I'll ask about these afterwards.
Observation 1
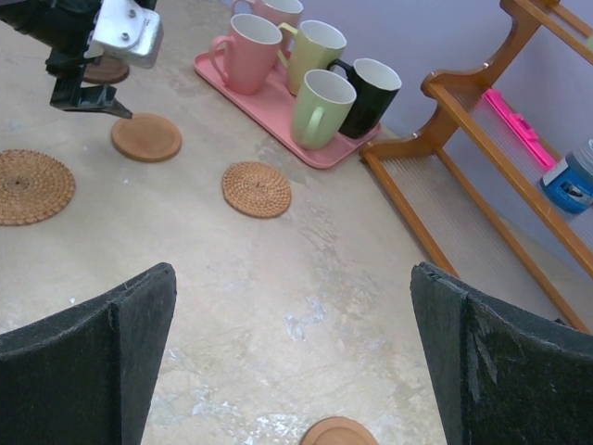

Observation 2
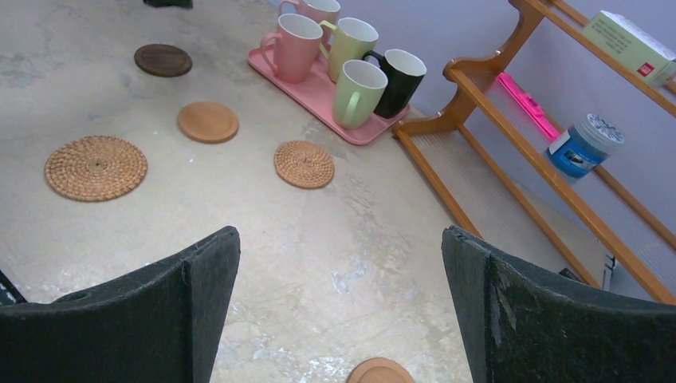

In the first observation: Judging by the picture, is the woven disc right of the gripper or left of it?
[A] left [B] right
A
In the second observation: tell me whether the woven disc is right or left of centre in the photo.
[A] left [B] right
A
